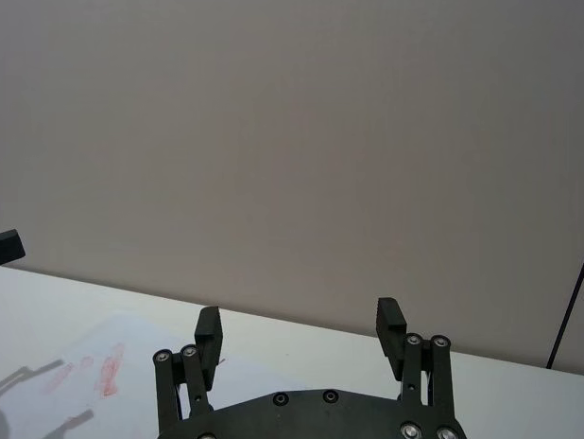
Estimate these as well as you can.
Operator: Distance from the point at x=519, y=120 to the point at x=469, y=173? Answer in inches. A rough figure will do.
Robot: 2 inches
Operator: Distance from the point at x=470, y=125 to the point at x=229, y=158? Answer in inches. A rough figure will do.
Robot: 9 inches
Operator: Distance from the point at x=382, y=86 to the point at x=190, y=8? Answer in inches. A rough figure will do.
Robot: 7 inches
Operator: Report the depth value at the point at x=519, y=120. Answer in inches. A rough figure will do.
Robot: 12 inches
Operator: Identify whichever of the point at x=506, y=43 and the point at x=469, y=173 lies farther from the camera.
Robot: The point at x=469, y=173
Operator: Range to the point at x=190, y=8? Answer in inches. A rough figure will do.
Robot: 13 inches
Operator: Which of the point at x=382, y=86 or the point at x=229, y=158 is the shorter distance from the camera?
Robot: The point at x=382, y=86
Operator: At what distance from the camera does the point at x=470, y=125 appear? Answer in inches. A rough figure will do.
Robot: 13 inches
